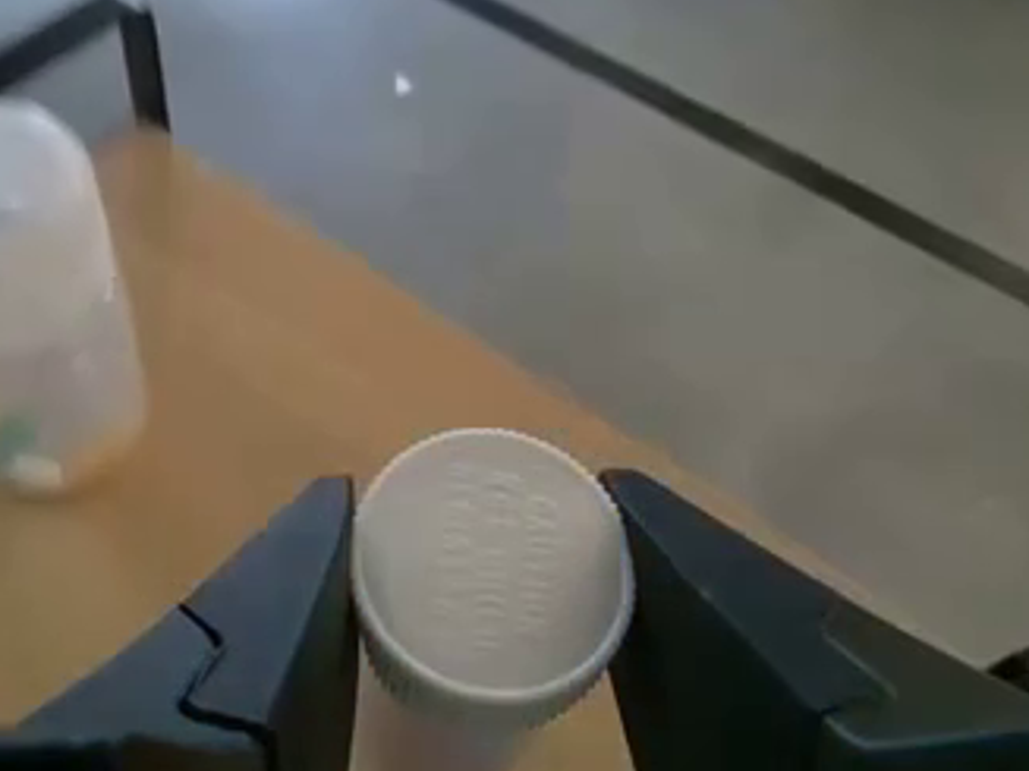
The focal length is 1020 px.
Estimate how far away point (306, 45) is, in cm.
181.8
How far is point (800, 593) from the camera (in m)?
0.077
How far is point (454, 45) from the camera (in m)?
1.845
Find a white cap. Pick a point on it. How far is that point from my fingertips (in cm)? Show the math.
Where the fingertips would meet: pixel (487, 512), depth ≈ 10.9 cm
White cap: pixel (489, 539), depth ≈ 9.3 cm
Ahead = object depth - fingertip depth = 9.3 - 10.9 = -1.6 cm
Right of the fingertips ≈ -0.1 cm
Down from the fingertips ≈ 0.0 cm
Distance = √(ahead² + right² + down²) = √((-1.6)² + (-0.1)² + 0.0²) = 1.6 cm
